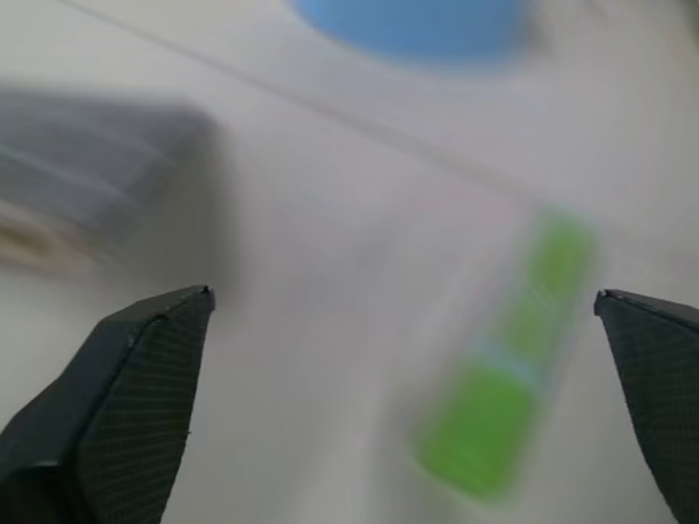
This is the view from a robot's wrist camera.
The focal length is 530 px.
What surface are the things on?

A pale, whitish surface with a dark seam or line

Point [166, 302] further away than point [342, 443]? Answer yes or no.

No.

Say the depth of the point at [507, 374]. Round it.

0.16 m.

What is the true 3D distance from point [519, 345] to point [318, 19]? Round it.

0.22 m.

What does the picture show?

A blurry close view of a pale surface with a long green object between two dark gripper fingers, a grey object at the left and something blue at the top.

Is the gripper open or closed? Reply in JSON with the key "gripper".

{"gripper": "open"}

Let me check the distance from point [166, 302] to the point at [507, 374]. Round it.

0.11 m.

